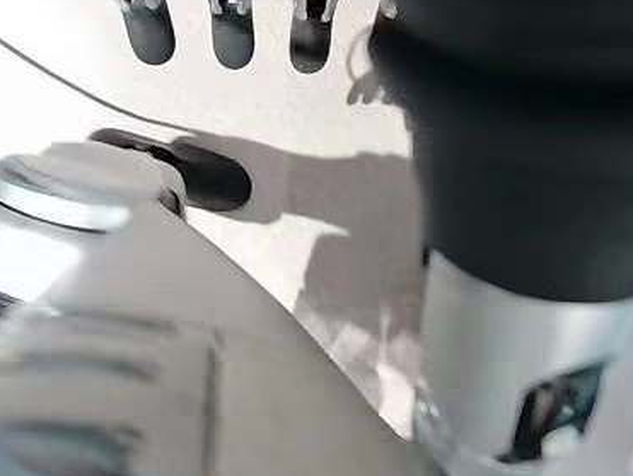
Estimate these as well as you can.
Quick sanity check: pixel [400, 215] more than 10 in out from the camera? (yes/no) Yes.
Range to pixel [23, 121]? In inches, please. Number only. 22.4
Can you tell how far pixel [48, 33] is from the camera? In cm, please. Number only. 55.6
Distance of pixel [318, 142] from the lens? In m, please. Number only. 0.692
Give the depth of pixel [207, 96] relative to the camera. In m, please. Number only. 0.640
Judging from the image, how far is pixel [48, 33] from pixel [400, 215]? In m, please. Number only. 0.498
